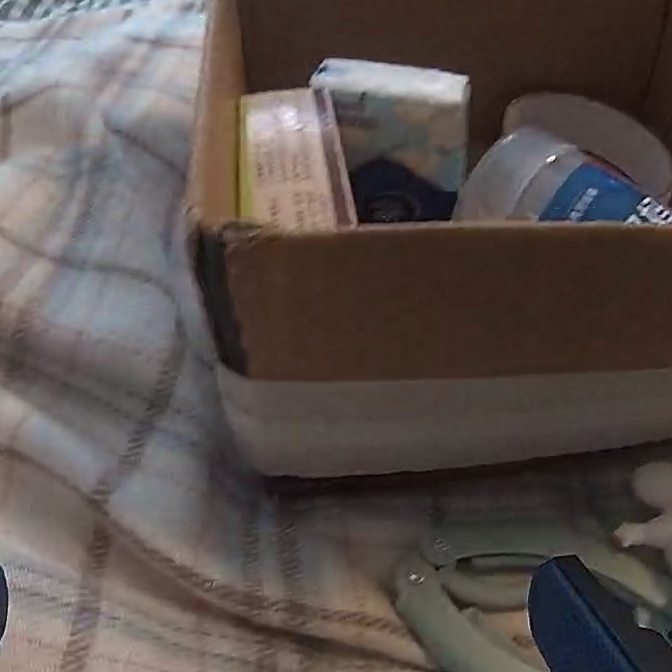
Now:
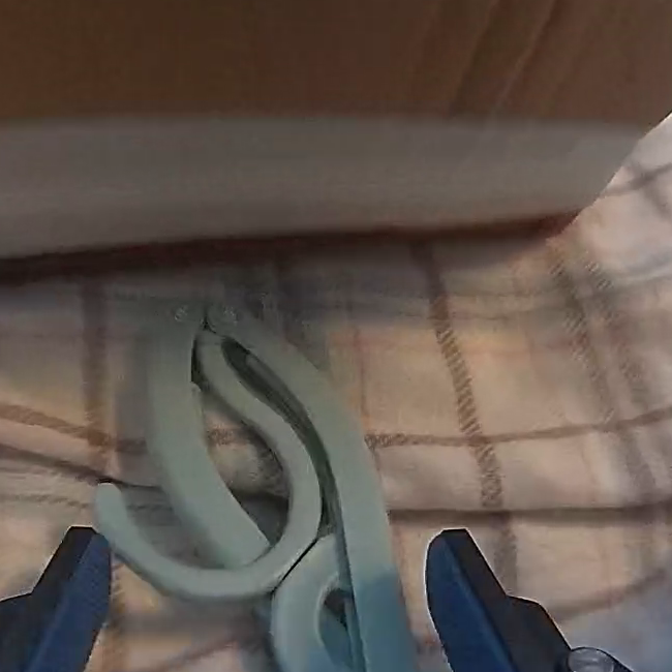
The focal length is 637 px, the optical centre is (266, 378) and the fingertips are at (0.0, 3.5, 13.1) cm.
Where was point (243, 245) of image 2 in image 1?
[560, 460]
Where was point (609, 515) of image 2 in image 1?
out of view
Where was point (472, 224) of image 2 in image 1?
out of view
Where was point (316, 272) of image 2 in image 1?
[611, 477]
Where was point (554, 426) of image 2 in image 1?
out of view
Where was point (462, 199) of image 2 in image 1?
out of view
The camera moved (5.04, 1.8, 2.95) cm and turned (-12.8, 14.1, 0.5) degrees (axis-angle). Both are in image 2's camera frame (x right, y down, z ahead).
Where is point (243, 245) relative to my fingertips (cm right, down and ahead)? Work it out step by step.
Match in image 1: (560, 460)
Lens distortion: too large to triangulate
Depth ≈ 17.0 cm
Right of the camera = (x - centre x) × depth / focal length = (243 - 266) × 17.0 / 637 = -0.6 cm
Down from the camera = (y - centre y) × depth / focal length = (245 - 378) × 17.0 / 637 = -3.5 cm
From the fingertips = (right, down, depth) - fingertips = (-0.6, -3.5, 17.0) - (0.0, 3.5, 13.1) = (-0.6, -7.0, 3.9) cm
Between the fingers? no
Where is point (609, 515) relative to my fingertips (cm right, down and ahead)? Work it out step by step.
Match in image 1: out of view, so can't triangulate
Depth ≈ 15.2 cm
Right of the camera ≈ 9.3 cm
Down from the camera ≈ 3.7 cm
From the fingertips = (right, down, depth) - fingertips = (9.3, 3.7, 15.2) - (0.0, 3.5, 13.1) = (9.3, 0.2, 2.1) cm
Between the fingers? no
